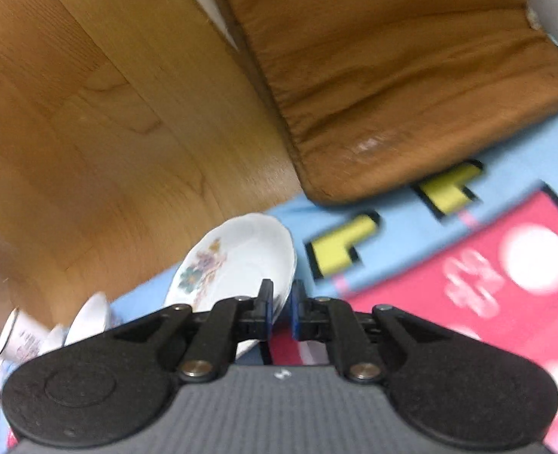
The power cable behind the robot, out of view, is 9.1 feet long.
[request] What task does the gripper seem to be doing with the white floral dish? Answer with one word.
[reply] Grasping
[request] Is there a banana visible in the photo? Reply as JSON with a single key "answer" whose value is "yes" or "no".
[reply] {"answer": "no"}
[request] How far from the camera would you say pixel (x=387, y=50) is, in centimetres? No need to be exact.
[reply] roughly 20cm
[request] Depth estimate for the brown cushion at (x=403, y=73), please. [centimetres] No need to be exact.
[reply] roughly 21cm
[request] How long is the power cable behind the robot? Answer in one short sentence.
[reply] The power cable is 9.1 feet long.
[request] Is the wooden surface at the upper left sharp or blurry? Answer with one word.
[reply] Blurry
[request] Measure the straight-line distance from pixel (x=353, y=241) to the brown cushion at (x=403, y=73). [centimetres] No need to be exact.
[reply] roughly 16cm
